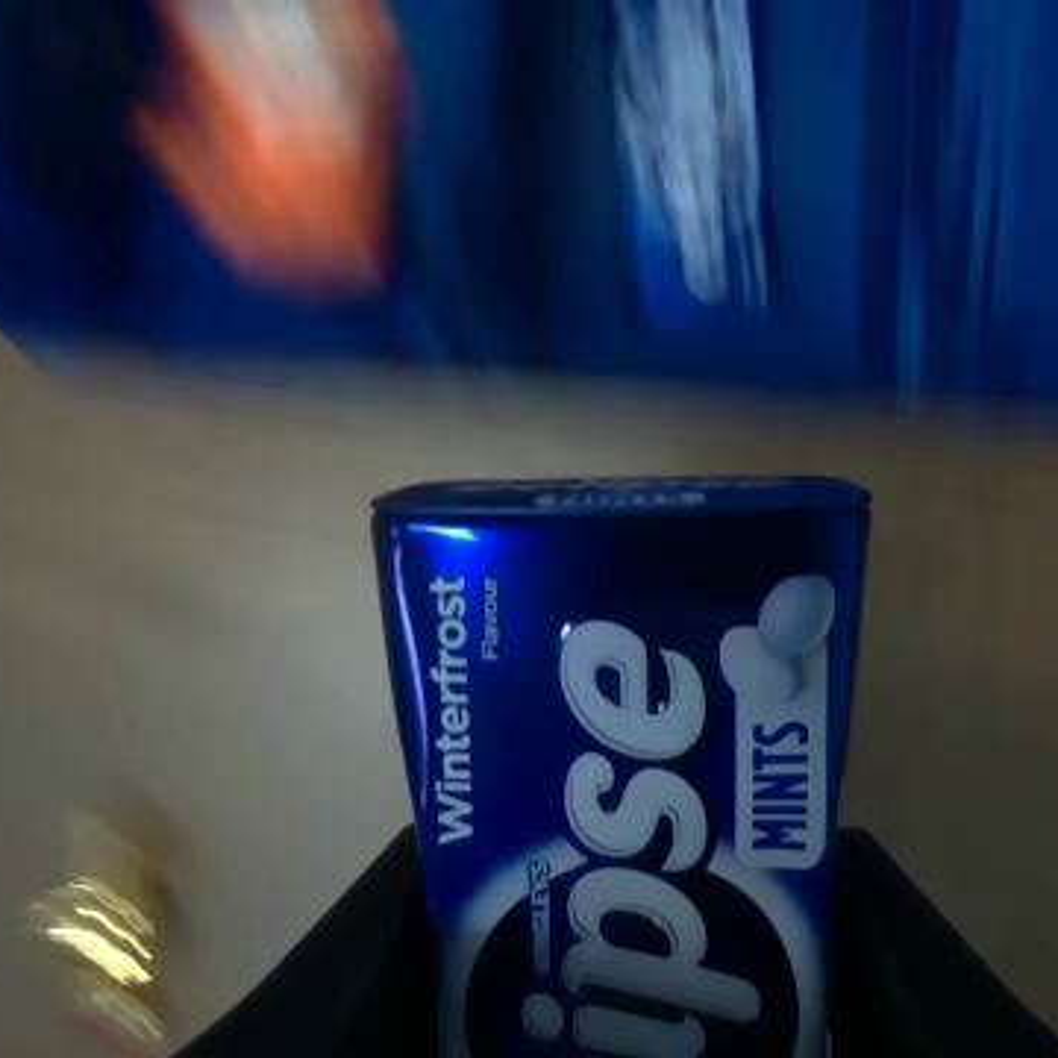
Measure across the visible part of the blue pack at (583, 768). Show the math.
Physical size ≈ 3.2 cm
Edge pixels: (407, 768), (841, 768)
Apparent size = 841 - 407 = 434 px
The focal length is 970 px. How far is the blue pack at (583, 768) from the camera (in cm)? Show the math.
Distance from the camera = focal length * physical size / apparent size = 970 * 3.2 / 434 = 7.2 cm
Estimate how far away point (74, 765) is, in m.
0.23
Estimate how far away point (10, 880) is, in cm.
23.0
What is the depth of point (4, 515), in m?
0.23
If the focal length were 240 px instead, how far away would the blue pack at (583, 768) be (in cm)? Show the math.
Distance from the camera = focal length * physical size / apparent size = 240 * 3.2 / 434 = 1.8 cm
